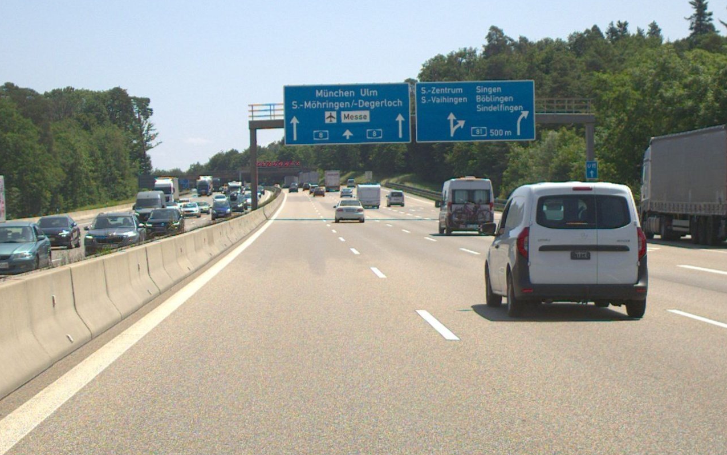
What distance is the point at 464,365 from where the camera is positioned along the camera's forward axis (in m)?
18.5

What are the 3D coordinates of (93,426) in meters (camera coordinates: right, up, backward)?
(-1.85, -1.35, -13.33)

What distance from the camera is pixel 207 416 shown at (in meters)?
14.0

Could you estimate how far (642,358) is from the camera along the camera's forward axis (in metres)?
19.2

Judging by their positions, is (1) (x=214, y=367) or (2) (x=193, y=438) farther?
(1) (x=214, y=367)

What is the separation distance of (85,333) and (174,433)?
24.1 feet

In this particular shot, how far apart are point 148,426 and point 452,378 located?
13.9 feet

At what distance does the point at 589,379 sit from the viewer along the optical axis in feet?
56.0

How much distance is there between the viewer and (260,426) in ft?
43.7

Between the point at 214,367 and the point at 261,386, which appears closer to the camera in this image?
the point at 261,386

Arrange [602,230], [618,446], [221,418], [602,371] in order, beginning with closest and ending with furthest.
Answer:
1. [618,446]
2. [221,418]
3. [602,371]
4. [602,230]

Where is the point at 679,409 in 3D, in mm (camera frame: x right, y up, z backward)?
(2364, -1351, -14670)

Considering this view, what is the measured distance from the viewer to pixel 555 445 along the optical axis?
40.7 feet

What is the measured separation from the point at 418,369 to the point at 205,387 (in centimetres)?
257

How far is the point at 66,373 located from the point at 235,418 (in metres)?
3.74

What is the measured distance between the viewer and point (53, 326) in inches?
729

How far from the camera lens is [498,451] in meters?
12.0

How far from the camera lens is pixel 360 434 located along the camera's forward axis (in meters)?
12.9

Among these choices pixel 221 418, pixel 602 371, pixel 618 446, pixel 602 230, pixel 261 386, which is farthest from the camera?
pixel 602 230

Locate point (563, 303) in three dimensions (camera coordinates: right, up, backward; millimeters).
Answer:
(2475, -938, -24200)

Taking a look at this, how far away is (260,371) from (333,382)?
1.17 metres

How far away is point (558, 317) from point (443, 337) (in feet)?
13.0

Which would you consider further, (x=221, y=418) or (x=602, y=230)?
(x=602, y=230)
